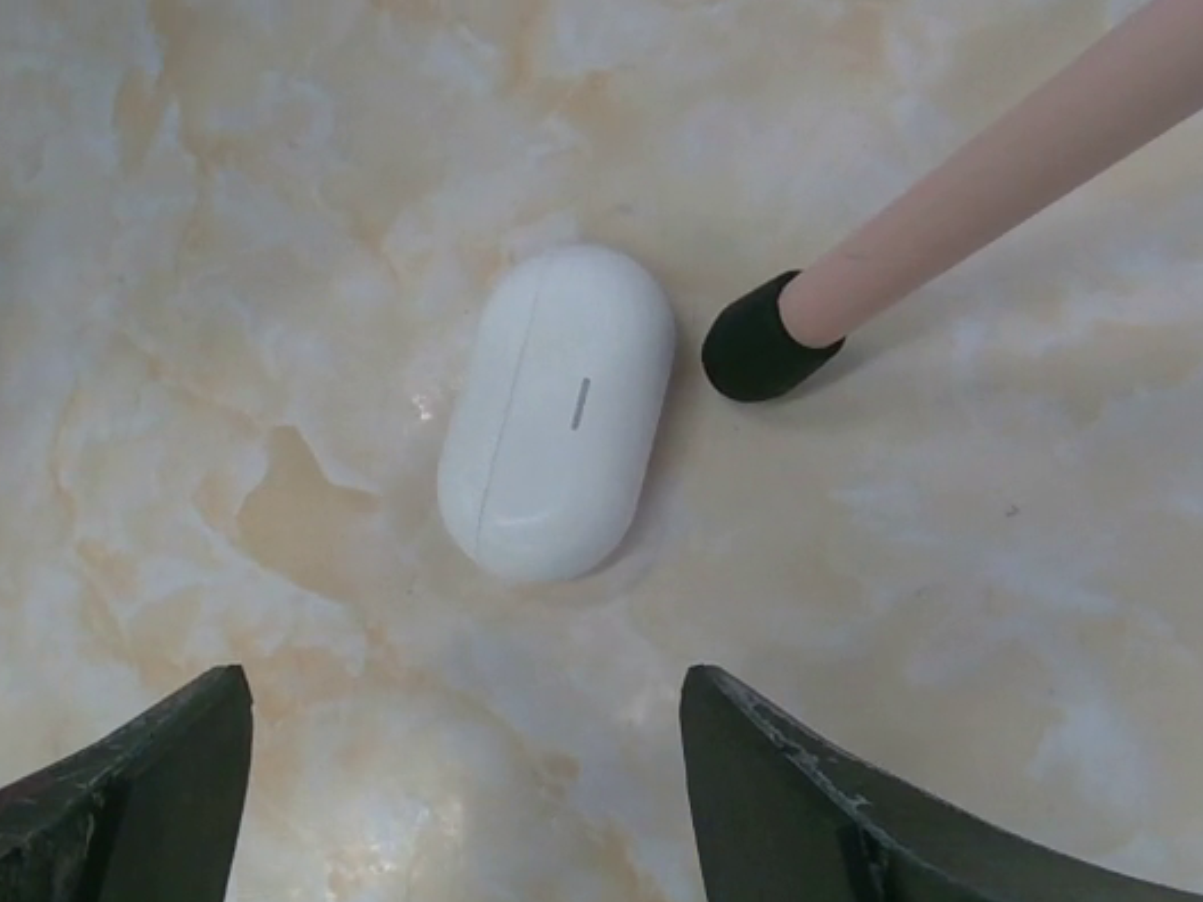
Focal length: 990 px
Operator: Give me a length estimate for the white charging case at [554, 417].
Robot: Roughly 6.6cm.
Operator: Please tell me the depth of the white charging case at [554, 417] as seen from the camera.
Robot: Roughly 18.3cm.
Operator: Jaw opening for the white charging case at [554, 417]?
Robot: Roughly 3.8cm.
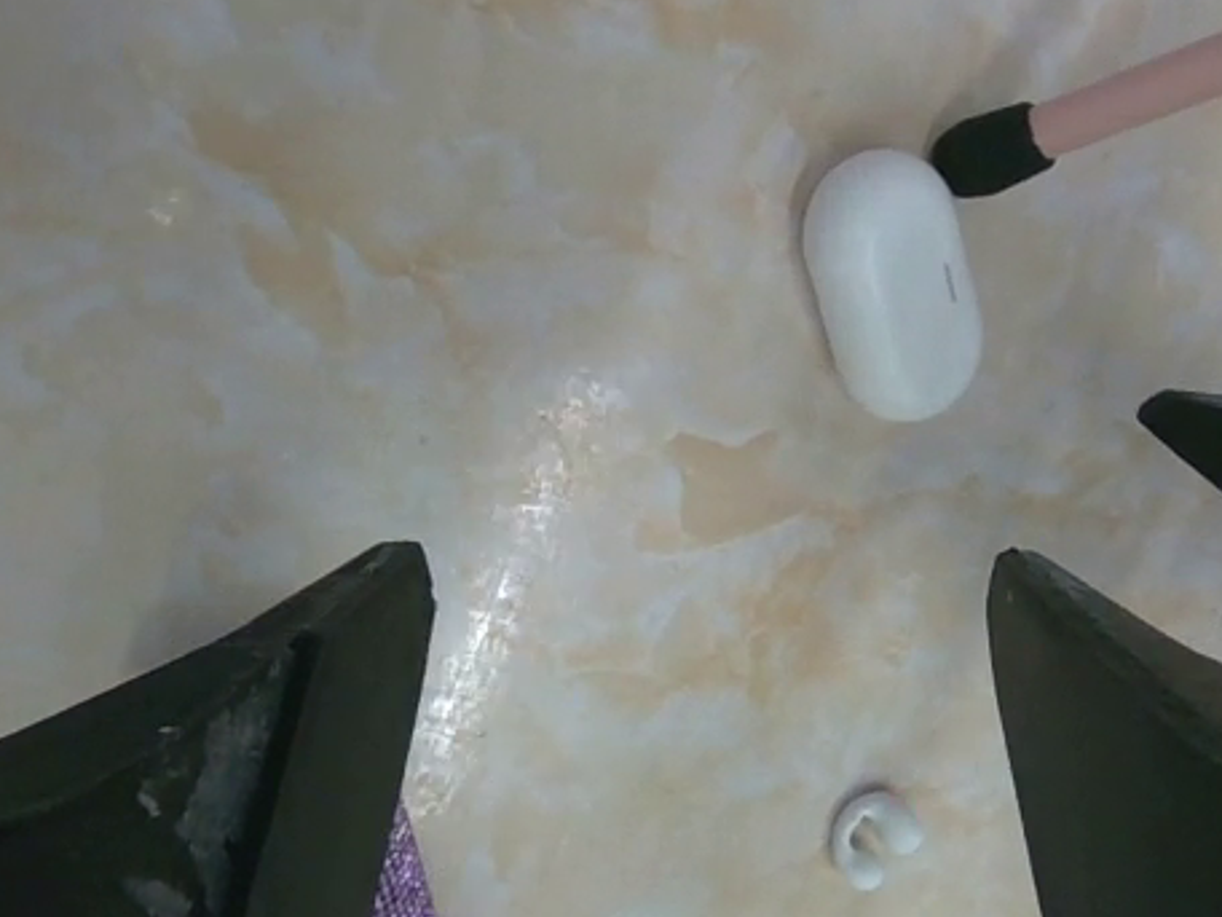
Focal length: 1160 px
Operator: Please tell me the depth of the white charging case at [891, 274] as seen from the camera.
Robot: Roughly 26.9cm.
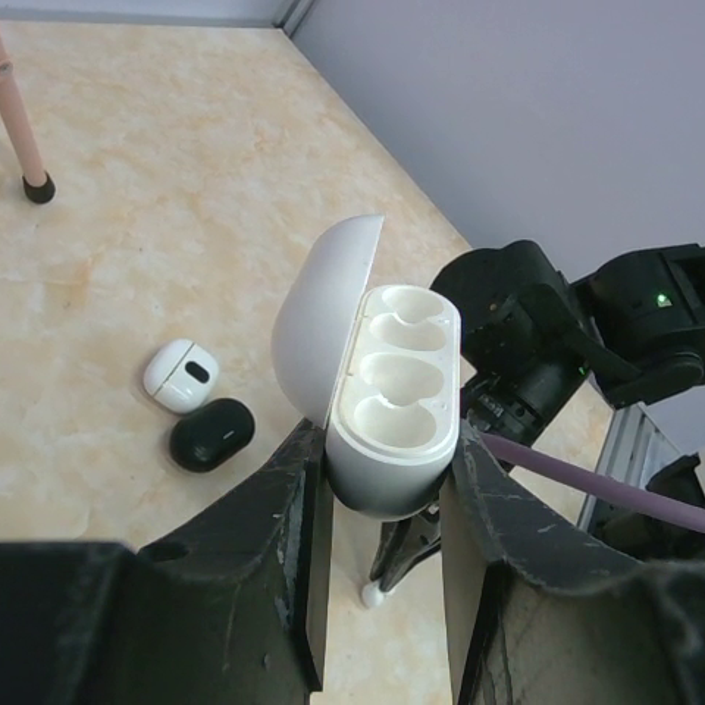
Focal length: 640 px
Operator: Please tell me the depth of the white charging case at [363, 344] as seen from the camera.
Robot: Roughly 12.6cm.
